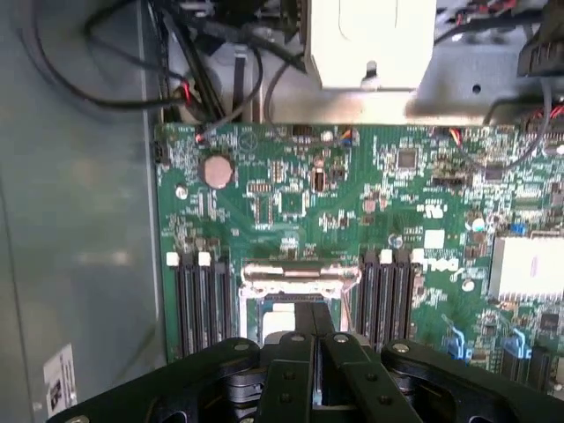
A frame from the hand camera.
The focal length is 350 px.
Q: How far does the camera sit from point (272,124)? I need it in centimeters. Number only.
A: 21.9
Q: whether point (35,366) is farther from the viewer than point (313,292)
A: No.
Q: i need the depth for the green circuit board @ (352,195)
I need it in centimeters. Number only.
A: 22.6
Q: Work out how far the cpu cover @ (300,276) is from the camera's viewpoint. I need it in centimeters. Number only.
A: 23.5
